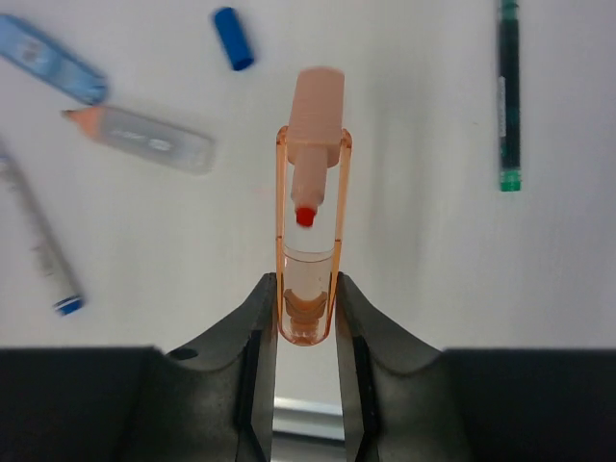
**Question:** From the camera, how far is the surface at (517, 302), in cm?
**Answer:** Roughly 20.7 cm.

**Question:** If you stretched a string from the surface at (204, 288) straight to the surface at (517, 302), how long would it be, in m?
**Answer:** Approximately 0.186 m.

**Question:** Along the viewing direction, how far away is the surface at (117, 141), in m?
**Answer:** Around 0.231 m.

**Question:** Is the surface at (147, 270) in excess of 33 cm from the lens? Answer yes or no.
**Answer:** No.

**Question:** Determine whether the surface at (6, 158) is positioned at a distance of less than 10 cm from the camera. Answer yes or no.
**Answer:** No.

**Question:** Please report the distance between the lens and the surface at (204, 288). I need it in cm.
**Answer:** About 24.3 cm from the camera.

